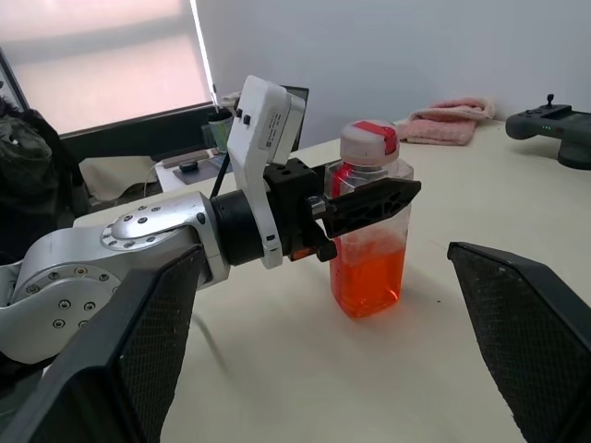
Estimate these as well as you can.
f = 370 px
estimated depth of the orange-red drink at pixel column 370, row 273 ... 11 inches.
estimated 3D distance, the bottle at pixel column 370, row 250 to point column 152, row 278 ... 9 inches.
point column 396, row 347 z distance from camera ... 11 inches.
